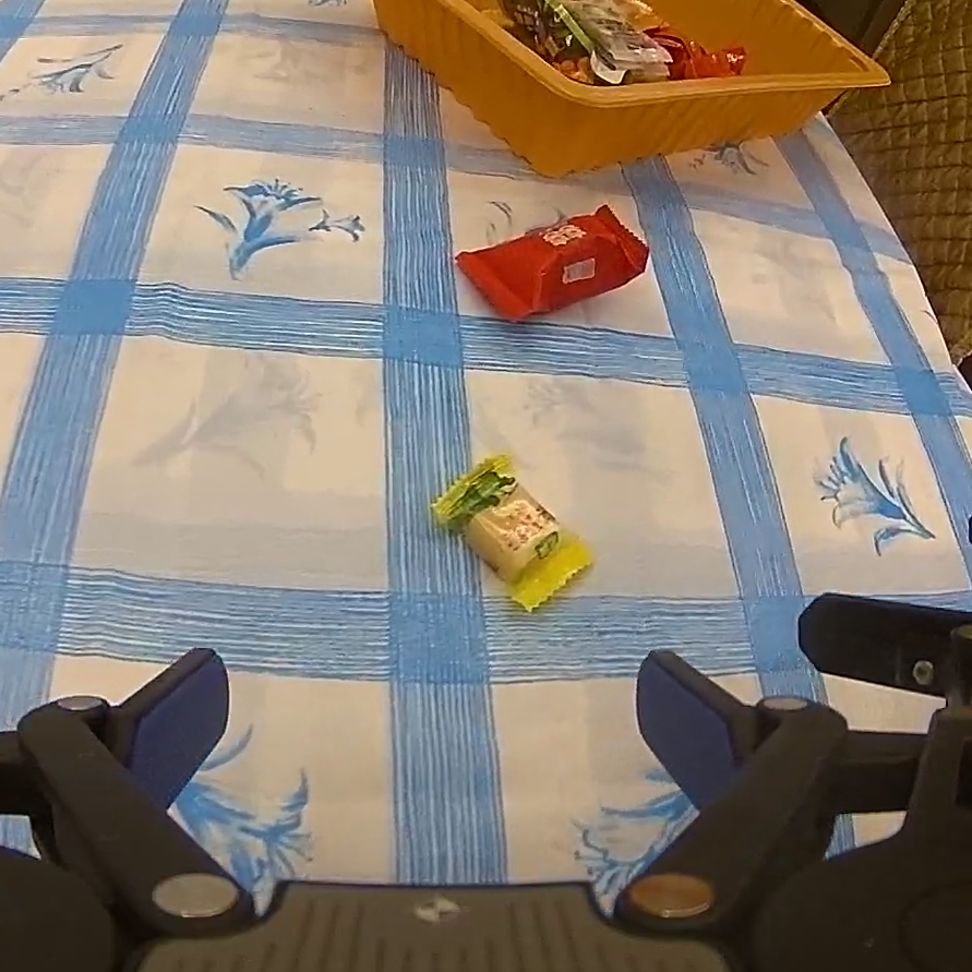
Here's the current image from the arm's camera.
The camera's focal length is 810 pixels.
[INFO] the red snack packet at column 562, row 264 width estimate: 31 millimeters
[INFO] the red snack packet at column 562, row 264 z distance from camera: 293 millimeters
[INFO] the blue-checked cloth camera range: 264 millimeters
